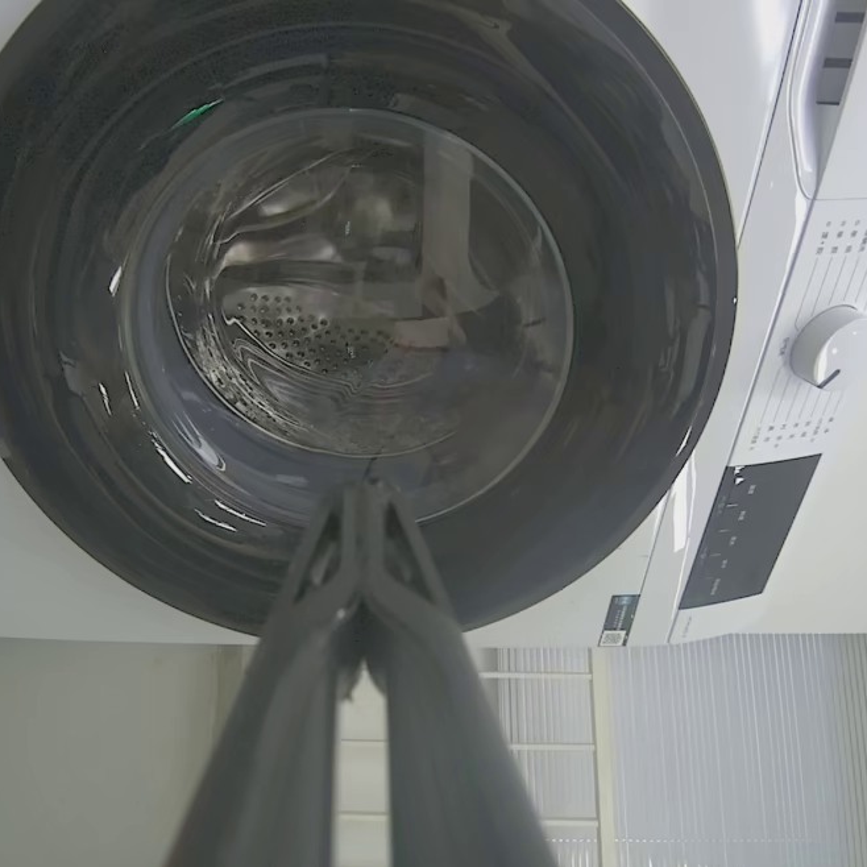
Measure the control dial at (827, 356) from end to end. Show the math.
Actual size ≈ 5.8 cm
Edges: (811, 385), (855, 308)
Size in the image = √((855 − 811)² + (385 − 308)²) = 89 px
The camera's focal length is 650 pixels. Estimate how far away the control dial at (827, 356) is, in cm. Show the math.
Distance from the camera = focal length × actual size / size in the image = 650 × 5.8 / 89 = 42.4 cm
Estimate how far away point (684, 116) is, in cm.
34.6
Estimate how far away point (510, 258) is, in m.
0.427
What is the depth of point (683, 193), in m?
0.360
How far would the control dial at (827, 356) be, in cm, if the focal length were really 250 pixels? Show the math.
Distance from the camera = focal length × actual size / size in the image = 250 × 5.8 / 89 = 16.3 cm
